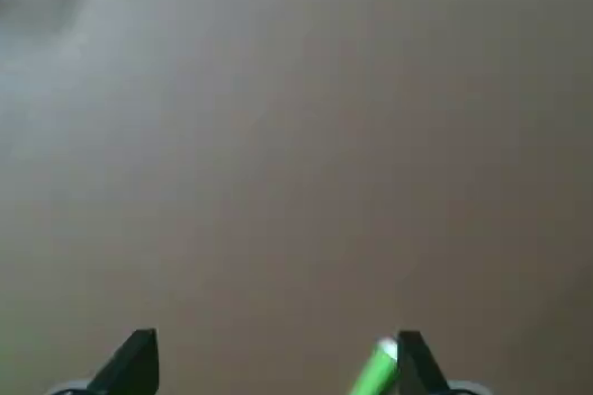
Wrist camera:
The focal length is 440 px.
[request] For alignment with the green marker near (376, 379), would you move the gripper left or right?
[reply] Right.
[request] wrist view, how much up or down to line the jaws with the green marker near (376, 379)? Answer in millimetres. Roughly is fine.
[reply] Down 104 mm.
[request] Range to the green marker near (376, 379)? Answer in millimetres. Roughly is fine.
[reply] 313 mm.
